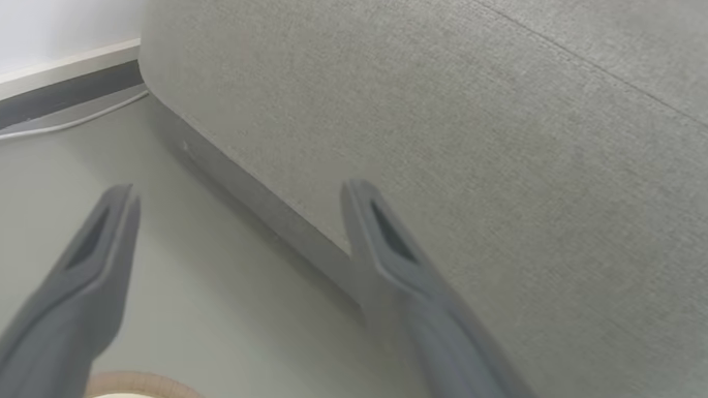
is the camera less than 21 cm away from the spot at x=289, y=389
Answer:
Nope
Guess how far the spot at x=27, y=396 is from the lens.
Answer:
5.8 cm
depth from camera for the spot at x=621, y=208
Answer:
31.3 cm
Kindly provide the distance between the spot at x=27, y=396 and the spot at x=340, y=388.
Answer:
44.5 cm
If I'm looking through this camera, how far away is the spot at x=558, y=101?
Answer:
31.6 cm
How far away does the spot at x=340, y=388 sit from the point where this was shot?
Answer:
47.8 cm
